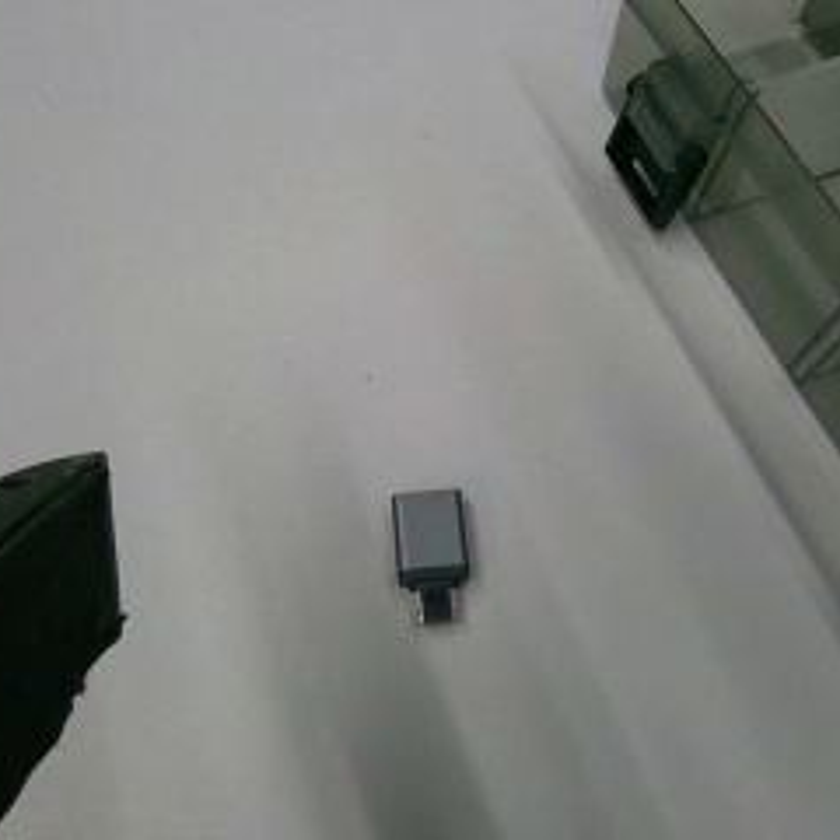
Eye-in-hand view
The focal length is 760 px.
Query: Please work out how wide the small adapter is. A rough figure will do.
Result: 14 mm
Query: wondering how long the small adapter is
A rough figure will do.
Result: 26 mm
